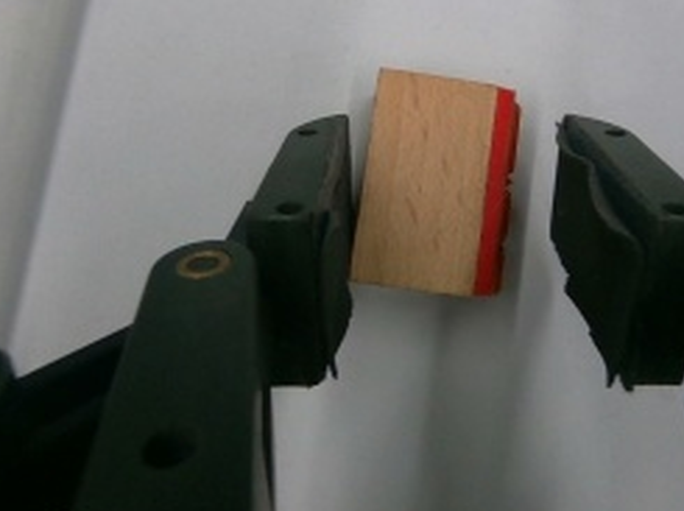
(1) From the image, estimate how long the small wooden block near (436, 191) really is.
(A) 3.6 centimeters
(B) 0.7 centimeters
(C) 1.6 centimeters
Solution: (A)
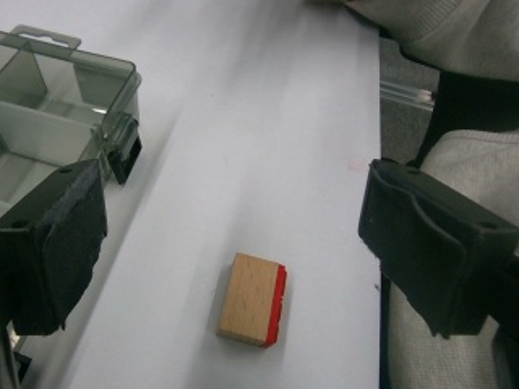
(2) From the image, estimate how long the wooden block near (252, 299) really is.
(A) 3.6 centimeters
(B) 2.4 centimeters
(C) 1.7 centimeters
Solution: (A)
